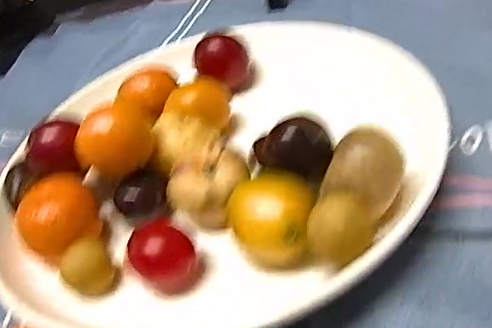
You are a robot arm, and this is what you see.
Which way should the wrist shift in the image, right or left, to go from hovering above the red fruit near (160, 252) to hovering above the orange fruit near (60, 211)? left
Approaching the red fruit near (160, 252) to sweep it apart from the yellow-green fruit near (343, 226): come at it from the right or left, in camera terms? right
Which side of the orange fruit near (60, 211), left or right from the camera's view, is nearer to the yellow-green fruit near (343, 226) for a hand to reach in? right
